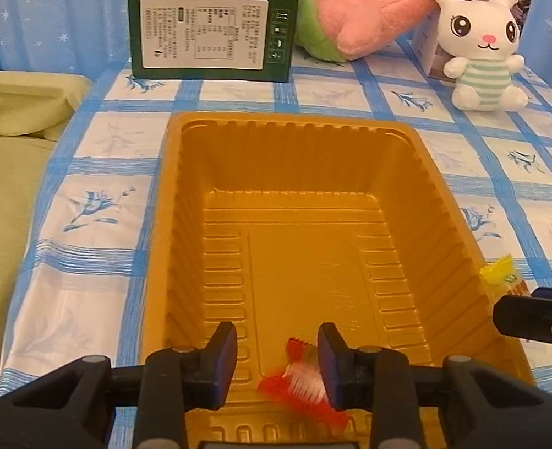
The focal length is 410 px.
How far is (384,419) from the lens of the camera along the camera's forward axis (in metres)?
0.07

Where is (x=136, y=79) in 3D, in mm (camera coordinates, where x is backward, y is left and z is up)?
(-491, 181, 189)

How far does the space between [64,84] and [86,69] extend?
0.17 meters

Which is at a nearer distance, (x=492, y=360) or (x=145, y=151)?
(x=492, y=360)

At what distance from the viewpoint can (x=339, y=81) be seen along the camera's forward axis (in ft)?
1.75

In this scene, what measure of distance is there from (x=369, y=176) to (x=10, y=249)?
70.1 cm

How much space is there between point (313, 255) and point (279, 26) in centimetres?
29.4

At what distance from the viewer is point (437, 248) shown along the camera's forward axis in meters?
0.29

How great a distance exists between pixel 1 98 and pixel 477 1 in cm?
108.5

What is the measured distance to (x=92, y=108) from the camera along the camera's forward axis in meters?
0.44

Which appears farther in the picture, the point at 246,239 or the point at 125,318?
the point at 246,239

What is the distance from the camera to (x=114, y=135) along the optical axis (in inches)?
15.97

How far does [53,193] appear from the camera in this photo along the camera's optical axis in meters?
0.34

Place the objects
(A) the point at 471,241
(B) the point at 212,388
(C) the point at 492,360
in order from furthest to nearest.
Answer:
(A) the point at 471,241, (C) the point at 492,360, (B) the point at 212,388

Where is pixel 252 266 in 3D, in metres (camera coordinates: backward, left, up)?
(-0.314, 0.018, -0.032)

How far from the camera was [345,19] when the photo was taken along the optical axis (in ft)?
1.65

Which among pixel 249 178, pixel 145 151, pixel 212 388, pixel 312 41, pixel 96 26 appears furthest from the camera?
pixel 96 26

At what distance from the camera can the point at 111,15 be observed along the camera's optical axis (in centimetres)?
85.7

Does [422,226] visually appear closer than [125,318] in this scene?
No

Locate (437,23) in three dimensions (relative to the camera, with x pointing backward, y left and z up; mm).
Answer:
(-517, -235, 294)

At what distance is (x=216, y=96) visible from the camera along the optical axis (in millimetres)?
477

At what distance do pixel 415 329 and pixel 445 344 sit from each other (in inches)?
1.17

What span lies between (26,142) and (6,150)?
0.06 m
